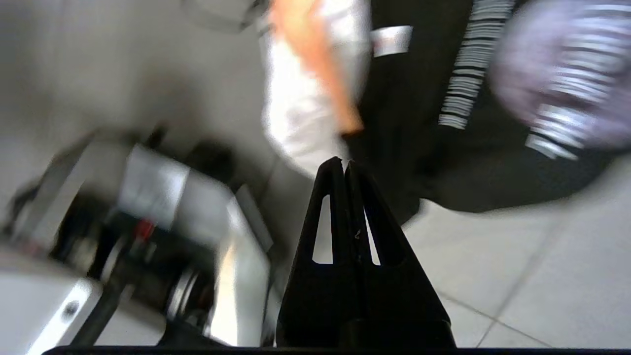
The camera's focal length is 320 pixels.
The distance from the camera to pixel (73, 153) is 528 millimetres.
Seen from the camera, of pixel (571, 28) and pixel (56, 135) the further one is pixel (56, 135).
In the real scene, pixel (571, 28) and pixel (455, 110) are separated by 104 millimetres, point to point.
Pixel (56, 135) and pixel (433, 136) are 945 millimetres apart.
Pixel (455, 110) sits 305 millimetres from the camera.
Straight-line distance, pixel (420, 238) to pixel (73, 153): 701 millimetres.
